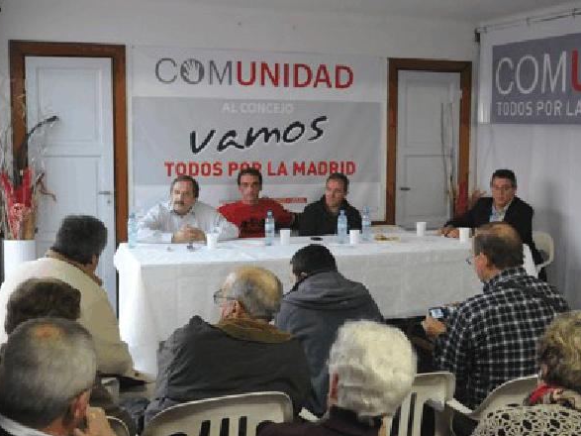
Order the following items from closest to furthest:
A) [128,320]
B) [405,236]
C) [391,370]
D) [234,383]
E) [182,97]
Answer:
1. [391,370]
2. [234,383]
3. [128,320]
4. [405,236]
5. [182,97]

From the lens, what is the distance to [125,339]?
420 centimetres

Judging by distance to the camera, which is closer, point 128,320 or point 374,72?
point 128,320

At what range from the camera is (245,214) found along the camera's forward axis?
5.84m

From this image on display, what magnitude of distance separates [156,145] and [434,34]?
2.51 m

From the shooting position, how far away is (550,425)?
173cm

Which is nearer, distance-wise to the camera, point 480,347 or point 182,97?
point 480,347

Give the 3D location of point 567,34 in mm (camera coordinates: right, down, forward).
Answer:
(2006, -1329, 5942)

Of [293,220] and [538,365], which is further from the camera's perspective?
[293,220]

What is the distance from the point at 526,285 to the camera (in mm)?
2711

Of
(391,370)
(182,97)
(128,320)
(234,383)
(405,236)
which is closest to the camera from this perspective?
(391,370)

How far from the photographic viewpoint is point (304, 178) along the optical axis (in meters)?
6.71

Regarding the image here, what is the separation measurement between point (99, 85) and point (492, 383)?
429cm

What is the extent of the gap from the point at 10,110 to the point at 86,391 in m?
4.62

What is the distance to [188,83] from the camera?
6309 millimetres

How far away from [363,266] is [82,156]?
8.40ft

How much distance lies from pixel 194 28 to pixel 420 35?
191 centimetres

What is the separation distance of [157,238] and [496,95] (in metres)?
3.34

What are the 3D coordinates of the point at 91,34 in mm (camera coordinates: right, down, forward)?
(-1430, -1321, 6008)

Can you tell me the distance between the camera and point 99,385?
228cm

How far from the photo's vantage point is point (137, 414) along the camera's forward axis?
2914 mm

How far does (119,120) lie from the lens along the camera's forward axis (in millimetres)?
6188

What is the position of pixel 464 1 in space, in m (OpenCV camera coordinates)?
(1.25, -1.55, 5.91)
